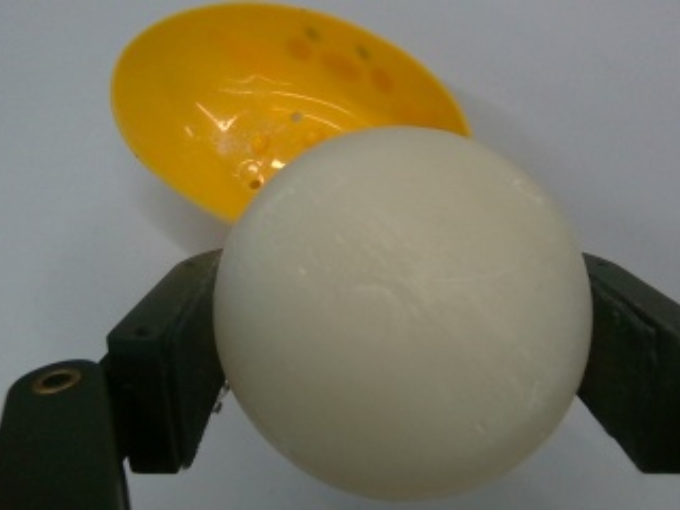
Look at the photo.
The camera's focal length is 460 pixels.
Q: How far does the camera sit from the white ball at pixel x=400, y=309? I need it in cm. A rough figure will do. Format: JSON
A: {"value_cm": 7}
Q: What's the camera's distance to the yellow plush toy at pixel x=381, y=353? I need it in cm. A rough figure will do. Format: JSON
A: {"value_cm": null}
